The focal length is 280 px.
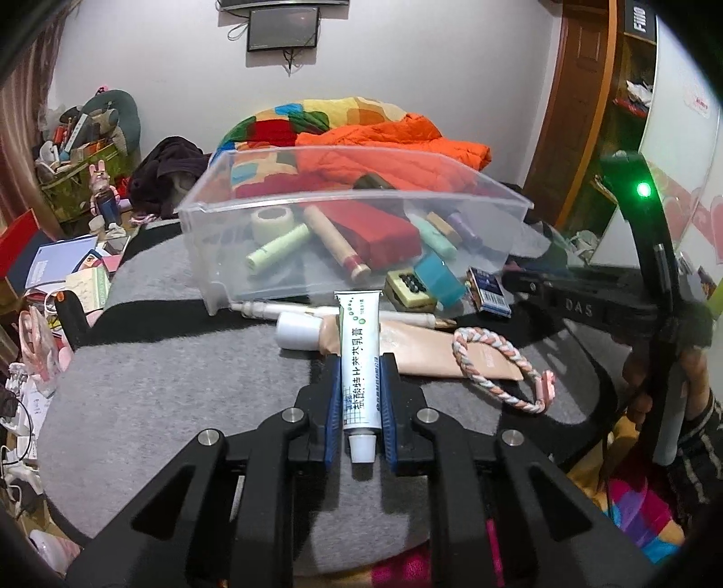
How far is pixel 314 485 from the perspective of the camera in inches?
3.81

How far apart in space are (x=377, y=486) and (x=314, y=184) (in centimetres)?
28.4

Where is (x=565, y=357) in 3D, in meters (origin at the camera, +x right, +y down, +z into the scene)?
(0.150, 0.048, 0.160)

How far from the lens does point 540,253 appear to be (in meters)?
0.286

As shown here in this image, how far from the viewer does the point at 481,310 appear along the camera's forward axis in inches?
7.65

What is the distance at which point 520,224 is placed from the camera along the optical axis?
20.6 cm

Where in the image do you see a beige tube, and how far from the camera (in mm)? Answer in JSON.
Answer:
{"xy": [407, 348], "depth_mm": 146}

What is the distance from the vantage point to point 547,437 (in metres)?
0.114

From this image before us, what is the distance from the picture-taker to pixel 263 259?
161 millimetres

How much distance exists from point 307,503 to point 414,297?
0.133m

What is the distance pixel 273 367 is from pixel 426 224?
13.1 cm

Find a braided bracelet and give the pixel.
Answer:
(502, 367)

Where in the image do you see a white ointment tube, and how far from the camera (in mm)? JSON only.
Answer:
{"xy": [359, 362], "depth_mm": 114}

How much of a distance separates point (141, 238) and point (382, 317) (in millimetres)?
279

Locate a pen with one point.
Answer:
(335, 312)

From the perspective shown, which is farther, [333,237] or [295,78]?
[295,78]

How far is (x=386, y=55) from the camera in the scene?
126.5 cm

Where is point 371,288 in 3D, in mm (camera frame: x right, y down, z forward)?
(7, -3, 205)

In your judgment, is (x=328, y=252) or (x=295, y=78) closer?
(x=328, y=252)

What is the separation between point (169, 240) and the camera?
0.239m

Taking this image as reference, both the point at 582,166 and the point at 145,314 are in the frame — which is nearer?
the point at 145,314
